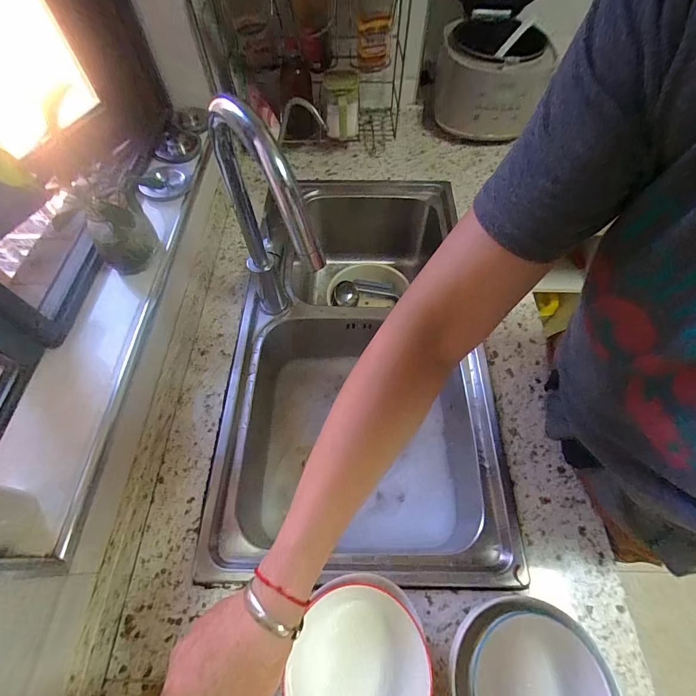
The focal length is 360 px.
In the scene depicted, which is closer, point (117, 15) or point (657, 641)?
point (117, 15)

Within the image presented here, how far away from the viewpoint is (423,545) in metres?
0.55

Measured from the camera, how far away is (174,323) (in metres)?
0.55

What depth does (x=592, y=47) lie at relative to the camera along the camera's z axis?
18.1 cm

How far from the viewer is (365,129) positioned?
2.725 ft

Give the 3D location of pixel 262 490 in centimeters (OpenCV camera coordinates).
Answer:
(-14.2, 23.5, 59.1)

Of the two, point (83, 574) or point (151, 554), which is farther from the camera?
point (151, 554)

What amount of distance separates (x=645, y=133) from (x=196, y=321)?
573 millimetres

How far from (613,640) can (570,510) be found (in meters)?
0.13

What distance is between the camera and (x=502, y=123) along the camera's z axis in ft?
2.62

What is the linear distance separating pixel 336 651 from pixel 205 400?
351mm

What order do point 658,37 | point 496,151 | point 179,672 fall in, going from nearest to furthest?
point 658,37 → point 179,672 → point 496,151

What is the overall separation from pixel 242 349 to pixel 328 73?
60.9 centimetres

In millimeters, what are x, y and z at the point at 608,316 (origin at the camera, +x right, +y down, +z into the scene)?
(189, -23, 259)

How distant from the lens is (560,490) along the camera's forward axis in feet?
1.55

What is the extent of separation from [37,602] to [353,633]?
0.29 m

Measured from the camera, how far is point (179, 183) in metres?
0.61

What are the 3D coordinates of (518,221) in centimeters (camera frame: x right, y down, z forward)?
(10.3, -7.6, 21.6)

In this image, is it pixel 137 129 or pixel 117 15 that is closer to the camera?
pixel 117 15

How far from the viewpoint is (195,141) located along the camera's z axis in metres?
0.66

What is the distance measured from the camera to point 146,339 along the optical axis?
50.7 centimetres

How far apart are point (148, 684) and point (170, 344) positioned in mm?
396

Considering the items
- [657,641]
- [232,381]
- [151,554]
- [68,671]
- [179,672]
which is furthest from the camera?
[657,641]
